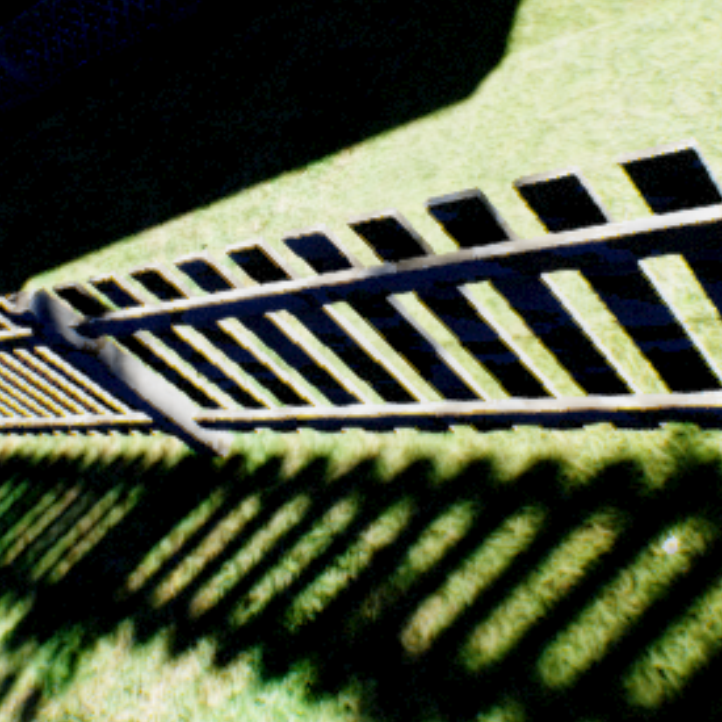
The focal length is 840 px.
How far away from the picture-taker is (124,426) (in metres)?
4.62

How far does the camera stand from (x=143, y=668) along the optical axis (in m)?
3.94

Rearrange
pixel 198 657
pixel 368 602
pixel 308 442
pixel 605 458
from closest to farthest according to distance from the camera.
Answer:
pixel 605 458, pixel 368 602, pixel 198 657, pixel 308 442

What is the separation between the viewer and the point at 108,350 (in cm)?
384

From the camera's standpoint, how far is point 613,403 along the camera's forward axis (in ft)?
9.45

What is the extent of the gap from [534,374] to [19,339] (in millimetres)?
2476

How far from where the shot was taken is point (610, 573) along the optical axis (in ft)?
9.66

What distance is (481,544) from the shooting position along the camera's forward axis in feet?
10.7

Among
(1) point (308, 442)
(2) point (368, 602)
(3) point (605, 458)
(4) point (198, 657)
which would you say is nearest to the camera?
(3) point (605, 458)

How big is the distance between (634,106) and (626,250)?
2137mm

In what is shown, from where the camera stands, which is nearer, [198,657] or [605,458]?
[605,458]

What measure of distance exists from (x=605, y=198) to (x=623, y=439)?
3.88ft

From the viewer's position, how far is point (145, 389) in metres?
4.00

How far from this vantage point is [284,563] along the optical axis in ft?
12.4

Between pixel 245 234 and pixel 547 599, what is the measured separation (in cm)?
323

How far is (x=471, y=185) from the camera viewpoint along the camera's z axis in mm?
4377

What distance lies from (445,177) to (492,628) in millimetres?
2368

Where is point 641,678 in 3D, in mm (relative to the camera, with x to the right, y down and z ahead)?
(786, 860, 2742)

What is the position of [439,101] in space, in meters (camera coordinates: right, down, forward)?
(0.48, -1.61, 4.99)

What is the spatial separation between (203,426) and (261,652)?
109 cm

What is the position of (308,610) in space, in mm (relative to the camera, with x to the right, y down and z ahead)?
(-225, 924, 3572)

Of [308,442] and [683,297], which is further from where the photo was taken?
[308,442]
